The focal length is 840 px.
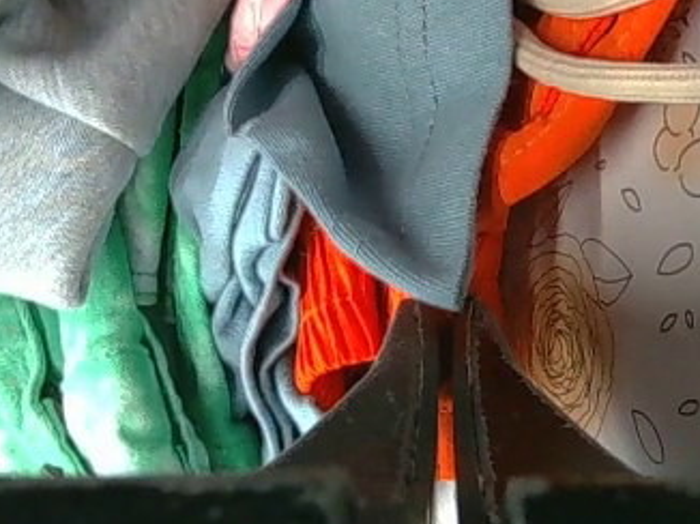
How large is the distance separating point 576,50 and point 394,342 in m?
0.050

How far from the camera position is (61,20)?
20.3cm

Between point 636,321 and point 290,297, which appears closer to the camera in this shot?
point 636,321

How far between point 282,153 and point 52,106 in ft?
0.243

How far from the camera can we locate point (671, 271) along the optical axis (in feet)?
0.397

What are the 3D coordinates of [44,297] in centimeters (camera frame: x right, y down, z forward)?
(-6.9, 0.8, 20.4)

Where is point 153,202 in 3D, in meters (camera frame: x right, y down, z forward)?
(-0.052, -0.016, 0.232)

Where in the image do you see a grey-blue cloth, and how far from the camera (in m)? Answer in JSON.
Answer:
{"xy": [389, 31], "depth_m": 0.147}

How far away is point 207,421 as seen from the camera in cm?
23.8

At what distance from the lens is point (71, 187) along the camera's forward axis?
0.196 m

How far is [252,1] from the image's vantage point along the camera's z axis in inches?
7.19

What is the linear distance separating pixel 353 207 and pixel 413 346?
1.35 inches

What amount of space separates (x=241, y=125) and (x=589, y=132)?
6.9cm

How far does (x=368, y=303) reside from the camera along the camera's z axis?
186 millimetres

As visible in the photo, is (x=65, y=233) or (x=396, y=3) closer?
(x=396, y=3)

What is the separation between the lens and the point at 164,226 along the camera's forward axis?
0.791 feet

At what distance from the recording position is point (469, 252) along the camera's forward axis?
0.128 m

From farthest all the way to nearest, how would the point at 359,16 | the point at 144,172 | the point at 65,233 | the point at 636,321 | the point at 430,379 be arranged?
1. the point at 144,172
2. the point at 65,233
3. the point at 359,16
4. the point at 636,321
5. the point at 430,379
